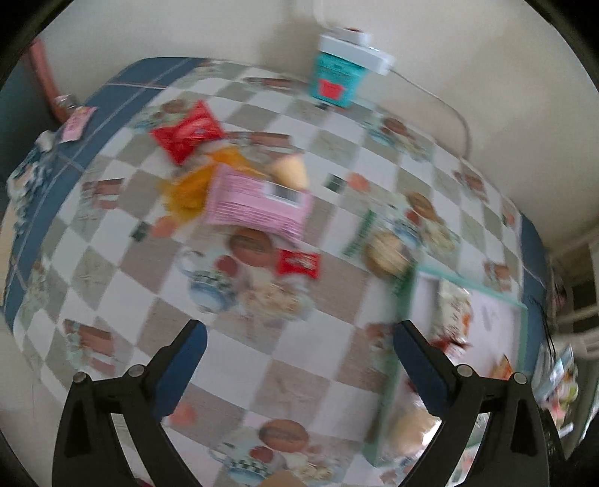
Query: To grasp the small red candy wrapper at (x=298, y=262), what opening width is needed?
Result: 25 mm
Query: What distance is the small red candy wrapper at (x=298, y=262) from the camera at?
Result: 226 mm
Query: Let me check the distance from the small red candy wrapper at (x=298, y=262) to the pink barcode-labelled packet at (x=255, y=204).
Result: 70 mm
Query: How far are the red snack packet at (x=185, y=133) and the orange wrapper at (x=189, y=187) from each other?
Result: 90 mm
